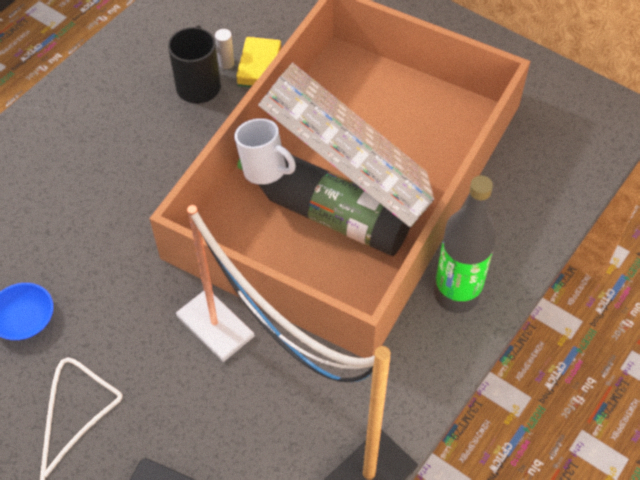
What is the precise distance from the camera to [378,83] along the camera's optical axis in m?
1.854

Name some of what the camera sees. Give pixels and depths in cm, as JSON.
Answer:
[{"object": "mug", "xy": [198, 73], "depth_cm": 176.5}]

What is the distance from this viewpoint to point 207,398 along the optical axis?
1.508 m

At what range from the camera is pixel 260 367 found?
1.537 meters

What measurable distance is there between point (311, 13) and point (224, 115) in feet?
0.806

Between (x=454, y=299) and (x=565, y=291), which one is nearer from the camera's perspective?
(x=454, y=299)

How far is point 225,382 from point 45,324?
30.2cm

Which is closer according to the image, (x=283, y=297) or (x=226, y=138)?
(x=283, y=297)

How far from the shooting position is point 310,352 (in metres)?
1.550

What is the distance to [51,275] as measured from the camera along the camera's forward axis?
162.9 centimetres

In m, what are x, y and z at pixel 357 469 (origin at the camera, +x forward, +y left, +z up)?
(1.430, -0.055, -0.335)

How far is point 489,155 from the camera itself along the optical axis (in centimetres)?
175.0

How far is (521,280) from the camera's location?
1621 mm

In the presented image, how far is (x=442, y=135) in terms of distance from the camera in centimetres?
178.5

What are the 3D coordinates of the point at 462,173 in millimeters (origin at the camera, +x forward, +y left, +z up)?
(1592, -232, 108)

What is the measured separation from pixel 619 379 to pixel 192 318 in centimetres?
109.3

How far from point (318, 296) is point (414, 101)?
52.9 cm

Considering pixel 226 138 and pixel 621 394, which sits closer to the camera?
pixel 226 138
